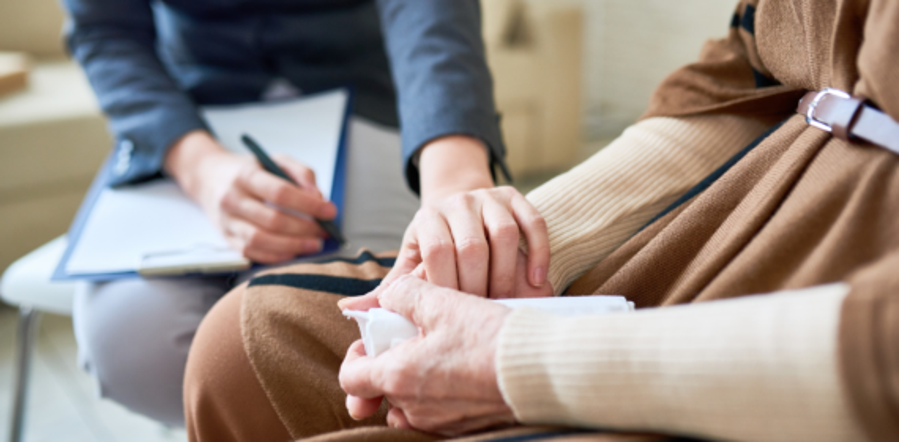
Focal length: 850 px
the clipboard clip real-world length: 3.7 inches.
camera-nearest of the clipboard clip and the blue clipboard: The clipboard clip.
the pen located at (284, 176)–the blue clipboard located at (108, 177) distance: 9.7 inches.
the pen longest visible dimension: 5.2 inches.
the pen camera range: 30.0 inches.
